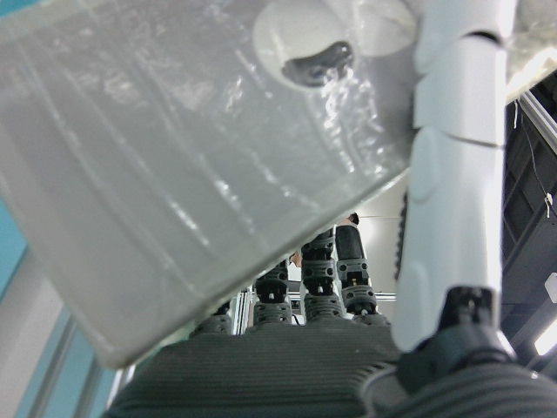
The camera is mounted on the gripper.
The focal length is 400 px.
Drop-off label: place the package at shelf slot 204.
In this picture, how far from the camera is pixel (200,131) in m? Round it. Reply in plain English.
Pixel (200,131) sits 0.11 metres from the camera.
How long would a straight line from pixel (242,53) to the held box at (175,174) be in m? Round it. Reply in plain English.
The estimated distance from the held box at (175,174) to pixel (242,53) is 0.04 metres.
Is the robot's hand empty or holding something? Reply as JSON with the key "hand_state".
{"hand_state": "holding something"}
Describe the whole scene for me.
A robot hand with dark, jointed fingers and a white-covered digit is seen up close beside a pale, flat-sided item with a shiny, plastic-like surface. Light blue and white surfaces lie to the left, and a dark structure and a bright light can be seen on the right.
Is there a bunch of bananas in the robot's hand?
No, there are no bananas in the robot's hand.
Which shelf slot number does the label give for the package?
The label gives shelf slot 204.
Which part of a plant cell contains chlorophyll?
The chloroplasts
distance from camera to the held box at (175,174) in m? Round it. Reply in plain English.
The z-distance from the camera to the held box at (175,174) is 0.11 metres.
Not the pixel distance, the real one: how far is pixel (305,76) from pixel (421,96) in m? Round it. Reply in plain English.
In the real scene, pixel (305,76) and pixel (421,96) are separated by 0.04 metres, point to point.
